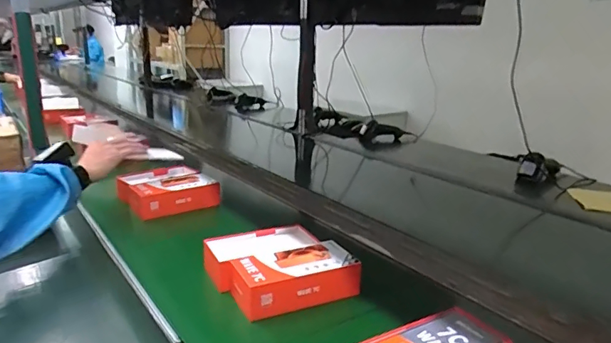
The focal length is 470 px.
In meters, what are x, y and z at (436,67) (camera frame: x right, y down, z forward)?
(0.408, -0.324, 1.471)

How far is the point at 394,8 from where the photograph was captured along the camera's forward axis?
1538 mm

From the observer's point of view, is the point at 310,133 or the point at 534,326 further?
the point at 310,133

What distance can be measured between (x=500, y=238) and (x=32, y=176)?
3.770ft

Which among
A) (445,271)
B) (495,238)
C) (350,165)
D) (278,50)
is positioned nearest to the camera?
(445,271)

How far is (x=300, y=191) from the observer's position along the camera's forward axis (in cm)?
120.9

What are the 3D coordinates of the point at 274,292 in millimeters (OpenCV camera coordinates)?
(-44, 171, 669)

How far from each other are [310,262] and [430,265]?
0.777ft

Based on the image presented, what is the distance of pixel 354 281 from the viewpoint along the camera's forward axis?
2.379 feet

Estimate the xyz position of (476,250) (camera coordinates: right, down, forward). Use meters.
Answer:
(0.490, 0.227, 1.355)

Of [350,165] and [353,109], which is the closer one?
[350,165]

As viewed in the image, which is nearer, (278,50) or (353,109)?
(278,50)

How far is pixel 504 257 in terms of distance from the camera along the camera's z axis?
1.332 meters

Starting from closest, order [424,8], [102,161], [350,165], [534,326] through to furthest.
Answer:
[534,326] < [102,161] < [424,8] < [350,165]

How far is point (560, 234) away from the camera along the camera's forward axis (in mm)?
1278

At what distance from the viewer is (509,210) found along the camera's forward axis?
1334mm

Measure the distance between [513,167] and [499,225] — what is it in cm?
21.5

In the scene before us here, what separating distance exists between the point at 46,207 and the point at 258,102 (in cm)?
189.7

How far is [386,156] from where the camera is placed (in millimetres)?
1848

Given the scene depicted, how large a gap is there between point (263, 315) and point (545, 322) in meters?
0.403

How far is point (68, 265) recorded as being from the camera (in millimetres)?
814

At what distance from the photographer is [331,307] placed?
0.692 metres

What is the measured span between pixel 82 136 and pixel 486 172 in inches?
50.03
